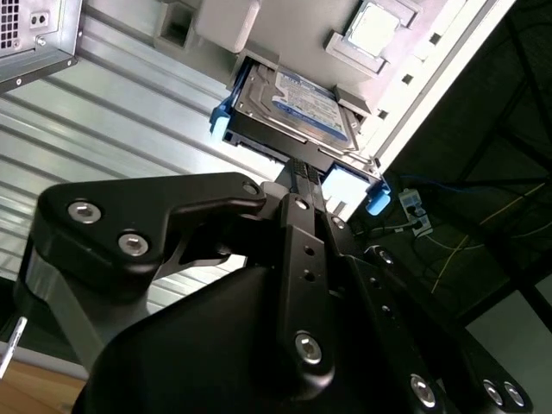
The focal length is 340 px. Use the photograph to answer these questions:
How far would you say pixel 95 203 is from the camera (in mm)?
76

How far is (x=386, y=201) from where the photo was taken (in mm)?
211

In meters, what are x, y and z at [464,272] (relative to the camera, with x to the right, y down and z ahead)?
(0.868, 0.311, 1.550)

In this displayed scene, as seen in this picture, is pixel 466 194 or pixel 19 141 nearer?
pixel 19 141

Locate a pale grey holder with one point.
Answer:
[216,25]

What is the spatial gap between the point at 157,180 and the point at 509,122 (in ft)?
4.548

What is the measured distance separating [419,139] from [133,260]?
1.301 m

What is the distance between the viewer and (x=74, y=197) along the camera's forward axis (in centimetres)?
7.5

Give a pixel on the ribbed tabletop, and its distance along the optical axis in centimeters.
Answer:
(130, 112), 35.8 centimeters

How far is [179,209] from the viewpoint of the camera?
3.51 inches

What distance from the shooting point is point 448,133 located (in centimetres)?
120.3

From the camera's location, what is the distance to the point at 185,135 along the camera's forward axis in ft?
1.217

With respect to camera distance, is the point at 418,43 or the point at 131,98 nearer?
the point at 418,43

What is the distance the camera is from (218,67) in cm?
32.6

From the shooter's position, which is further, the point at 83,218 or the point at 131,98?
the point at 131,98

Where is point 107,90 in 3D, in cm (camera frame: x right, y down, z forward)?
(-17.1, -11.8, 34.6)

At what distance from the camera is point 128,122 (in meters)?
0.365

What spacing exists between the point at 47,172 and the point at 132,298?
41.4cm

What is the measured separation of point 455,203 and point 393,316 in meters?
1.439
